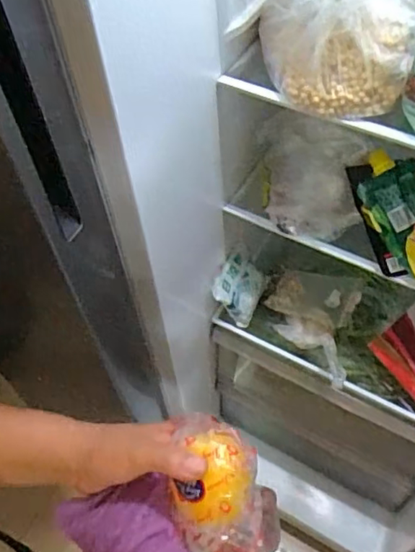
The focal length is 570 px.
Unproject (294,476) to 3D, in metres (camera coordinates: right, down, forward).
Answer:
(0.180, 0.419, 1.220)

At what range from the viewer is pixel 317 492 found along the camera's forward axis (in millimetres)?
1194

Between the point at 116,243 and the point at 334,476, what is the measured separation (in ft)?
2.555

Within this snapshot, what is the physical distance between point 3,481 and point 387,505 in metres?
0.920

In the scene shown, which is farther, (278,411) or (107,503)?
(278,411)

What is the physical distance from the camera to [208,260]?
0.846m

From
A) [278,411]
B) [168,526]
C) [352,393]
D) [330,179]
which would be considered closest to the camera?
[168,526]

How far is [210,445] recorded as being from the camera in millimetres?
411

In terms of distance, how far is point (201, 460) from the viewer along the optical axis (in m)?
0.402

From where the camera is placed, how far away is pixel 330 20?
510 mm

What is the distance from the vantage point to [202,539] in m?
0.425

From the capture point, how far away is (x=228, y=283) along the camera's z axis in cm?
88.0

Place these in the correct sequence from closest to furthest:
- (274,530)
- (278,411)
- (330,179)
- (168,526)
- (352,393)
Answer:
(168,526) → (274,530) → (330,179) → (352,393) → (278,411)

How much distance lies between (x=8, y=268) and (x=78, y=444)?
636 mm

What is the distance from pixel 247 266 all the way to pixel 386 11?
46.2cm

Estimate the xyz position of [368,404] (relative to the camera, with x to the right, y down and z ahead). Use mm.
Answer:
(243, 194, 883)

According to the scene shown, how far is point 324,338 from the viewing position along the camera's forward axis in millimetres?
850

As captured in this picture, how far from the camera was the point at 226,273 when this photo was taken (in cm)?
87.8

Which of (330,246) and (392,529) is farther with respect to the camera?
(392,529)

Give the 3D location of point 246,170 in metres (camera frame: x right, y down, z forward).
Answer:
(0.053, -0.146, 0.785)

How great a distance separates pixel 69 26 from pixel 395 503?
3.467 feet

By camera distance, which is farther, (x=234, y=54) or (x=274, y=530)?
(x=234, y=54)

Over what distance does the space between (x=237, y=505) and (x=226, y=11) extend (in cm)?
45.3
